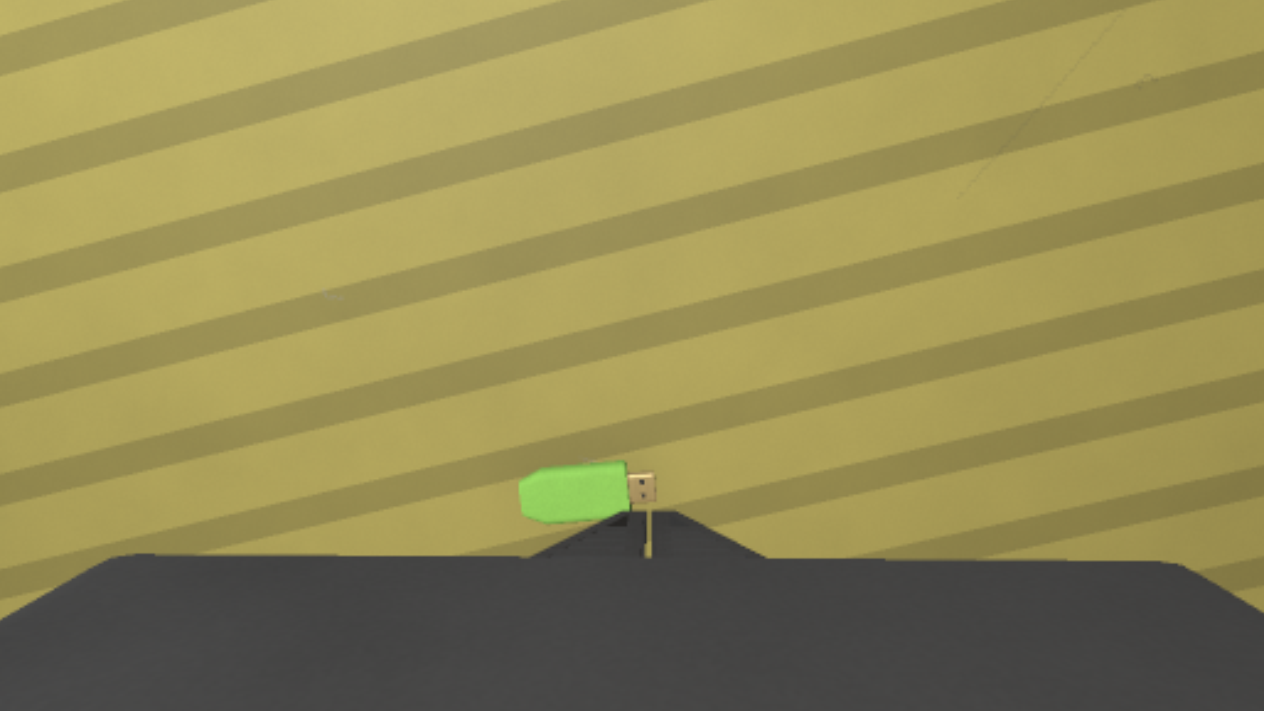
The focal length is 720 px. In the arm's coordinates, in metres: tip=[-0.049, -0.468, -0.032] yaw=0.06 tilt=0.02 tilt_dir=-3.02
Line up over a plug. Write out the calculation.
Plug: at (584, 493)
Where the gripper would land: (651, 485)
Gap right in the picture: about -0.017 m
Gap up in the picture: about -0.002 m
Picture right, in the arm's axes = (cos(yaw), sin(yaw)) = (cos(0.06), sin(0.06)) = (0.998, 0.060)
Picture up, in the arm's axes = (-sin(yaw), cos(yaw)) = (-0.060, 0.998)
Move = gap right * picture right + gap up * picture up = -0.017 * (0.998, 0.060) + (-0.002) * (-0.060, 0.998) = (-0.017, -0.003) m
Goal = tip + move = (-0.049, -0.468) + (-0.017, -0.003) = (-0.066, -0.471) m
Distance to move = sqrt((-0.017)^2 + (-0.003)^2) = 0.017 m
Already lined up (within 0.02 m)? 0.017 < 0.02, so yes
